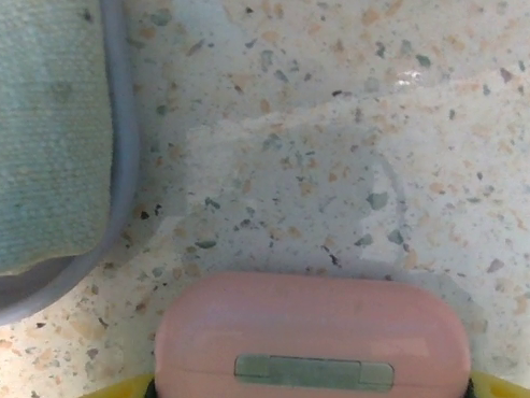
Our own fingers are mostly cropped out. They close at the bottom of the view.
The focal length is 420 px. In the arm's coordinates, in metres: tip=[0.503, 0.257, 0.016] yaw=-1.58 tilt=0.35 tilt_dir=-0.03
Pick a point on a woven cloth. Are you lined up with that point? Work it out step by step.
Woven cloth: pixel (33, 118)
Where the gripper would land: (309, 397)
Offset right in the picture ≈ -0.038 m
Offset up in the picture ≈ 0.056 m
Picture right, in the arm's axes = (cos(yaw), sin(yaw)) = (cos(-1.58), sin(-1.58)) = (-0.009, -1.000)
Picture up, in the arm's axes = (-sin(yaw), cos(yaw)) = (1.000, -0.009)
Move = offset right × picture right + offset up × picture up = -0.038 × (-0.009, -1.000) + 0.056 × (1.000, -0.009) = (0.056, 0.037) m
Target = tip + move = (0.503, 0.257) + (0.056, 0.037) = (0.559, 0.294) m
Length of the move = √(0.056² + 0.037²) = 0.067 m
Lined up (within 0.02 m)? 0.067 ≥ 0.02, so no
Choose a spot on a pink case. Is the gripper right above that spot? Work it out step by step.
Pink case: pixel (308, 382)
Where the gripper would land: (309, 397)
Offset right in the picture ≈ 0.000 m
Offset up in the picture ≈ 0.013 m
Picture right, in the arm's axes = (cos(yaw), sin(yaw)) = (cos(-1.58), sin(-1.58)) = (-0.009, -1.000)
Picture up, in the arm's axes = (-sin(yaw), cos(yaw)) = (1.000, -0.009)
Move = offset right × picture right + offset up × picture up = 0.000 × (-0.009, -1.000) + 0.013 × (1.000, -0.009) = (0.013, 0.000) m
Target = tip + move = (0.503, 0.257) + (0.013, 0.000) = (0.516, 0.257) m
Length of the move = √(0.013² + 0.000²) = 0.013 m
Lined up (within 0.02 m)? 0.013 < 0.02, so yes
